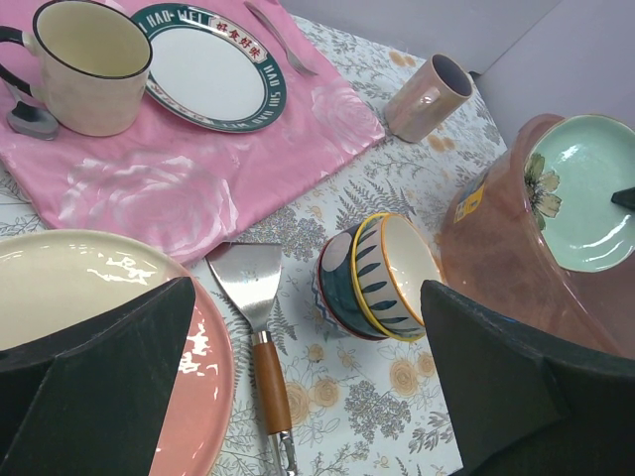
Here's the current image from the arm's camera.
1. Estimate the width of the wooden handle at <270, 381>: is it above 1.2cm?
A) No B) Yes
B
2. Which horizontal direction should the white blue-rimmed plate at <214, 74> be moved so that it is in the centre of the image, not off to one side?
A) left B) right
B
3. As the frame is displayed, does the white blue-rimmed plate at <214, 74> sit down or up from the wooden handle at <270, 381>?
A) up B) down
A
